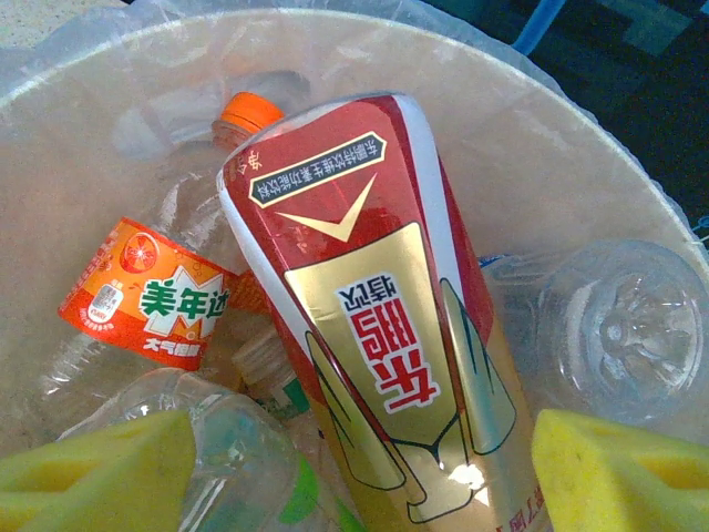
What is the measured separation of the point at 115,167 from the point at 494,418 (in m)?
0.172

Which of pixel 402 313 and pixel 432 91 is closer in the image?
pixel 402 313

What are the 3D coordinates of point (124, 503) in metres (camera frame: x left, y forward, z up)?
(0.036, 0.067, -0.036)

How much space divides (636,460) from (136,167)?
197mm

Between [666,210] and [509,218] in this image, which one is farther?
[509,218]

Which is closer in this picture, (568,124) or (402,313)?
(402,313)

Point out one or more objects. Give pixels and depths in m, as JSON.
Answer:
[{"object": "red bottle", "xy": [377, 310], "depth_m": 0.116}]

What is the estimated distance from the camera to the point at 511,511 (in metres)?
0.118

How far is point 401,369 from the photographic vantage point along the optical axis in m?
0.116

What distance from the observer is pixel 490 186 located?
7.93 inches

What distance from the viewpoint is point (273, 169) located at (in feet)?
0.395

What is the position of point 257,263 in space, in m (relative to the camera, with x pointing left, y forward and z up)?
(0.028, 0.122, 0.002)

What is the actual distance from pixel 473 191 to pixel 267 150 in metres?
0.119

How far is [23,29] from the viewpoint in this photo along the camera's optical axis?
0.491 metres

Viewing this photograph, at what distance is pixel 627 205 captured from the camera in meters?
0.166

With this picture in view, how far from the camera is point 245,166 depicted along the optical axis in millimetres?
122

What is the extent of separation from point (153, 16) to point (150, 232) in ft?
0.244

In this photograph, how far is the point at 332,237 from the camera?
0.118 meters
